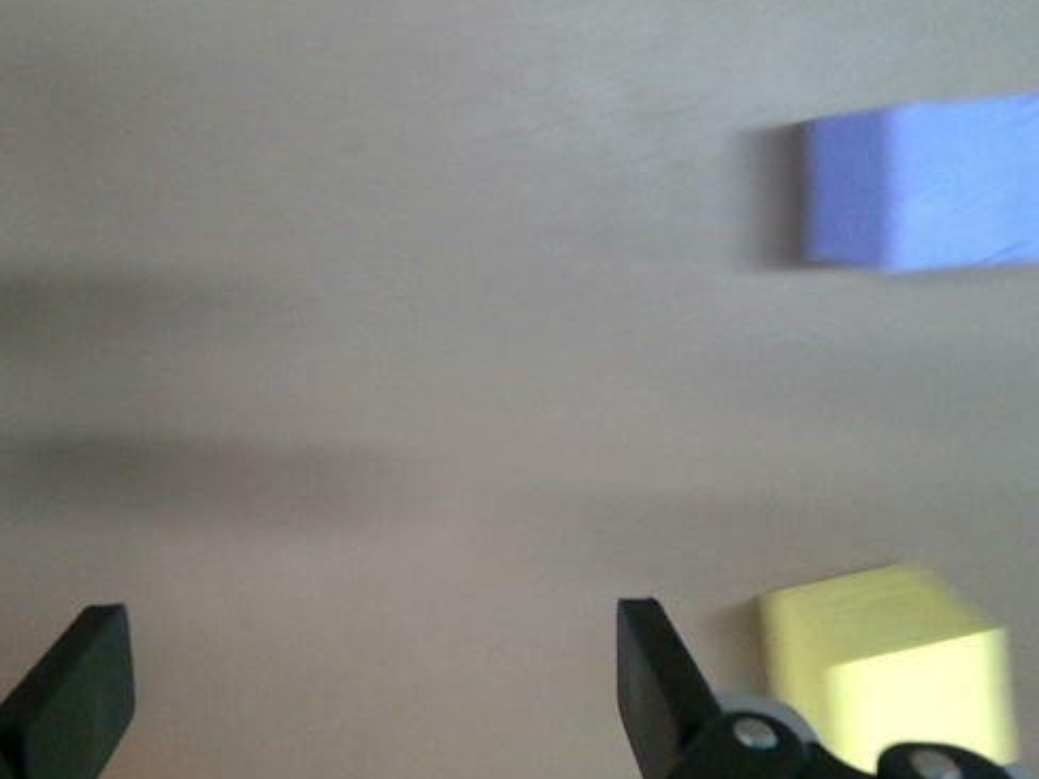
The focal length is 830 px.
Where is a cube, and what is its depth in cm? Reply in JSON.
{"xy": [920, 186], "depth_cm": 29.3}
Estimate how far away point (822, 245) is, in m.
0.34
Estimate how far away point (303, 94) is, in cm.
32.9
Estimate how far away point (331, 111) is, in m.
0.33
